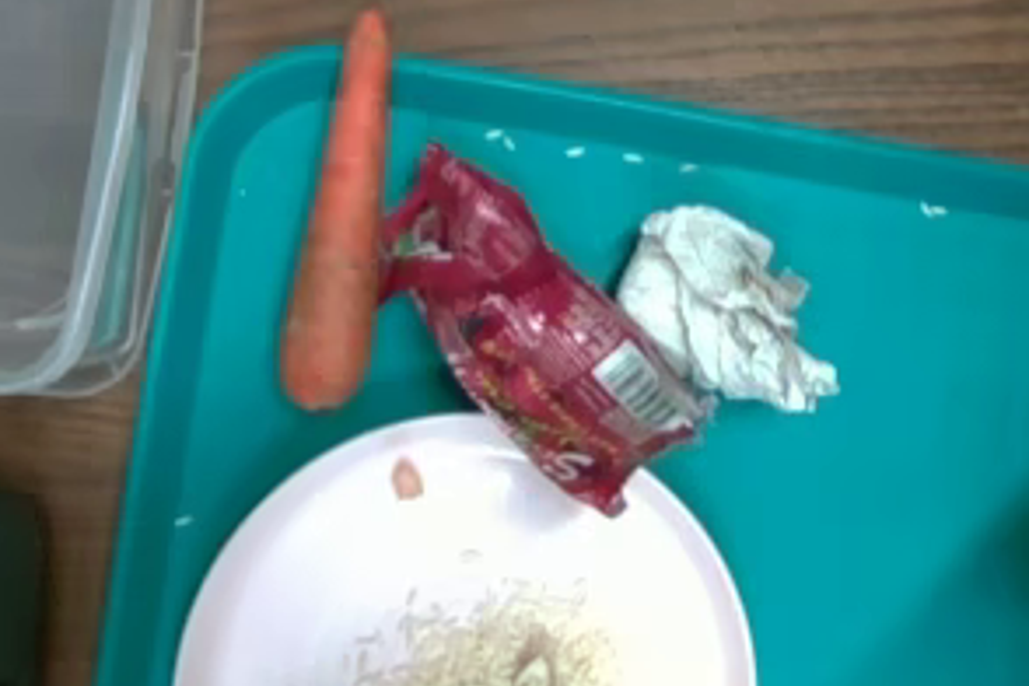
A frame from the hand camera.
Length of the straight line joining the white tissue at (708, 302) and the plate at (351, 554)? Tell me briefly. Answer: Straight line: 143 mm.
The white tissue — how long is it? Answer in a sentence. Answer: I'd say 81 mm.
So how long's the red wrapper? Tell me briefly. Answer: About 115 mm.
Determine the physical width of the white tissue. Tell me briefly. Answer: Just about 43 mm.
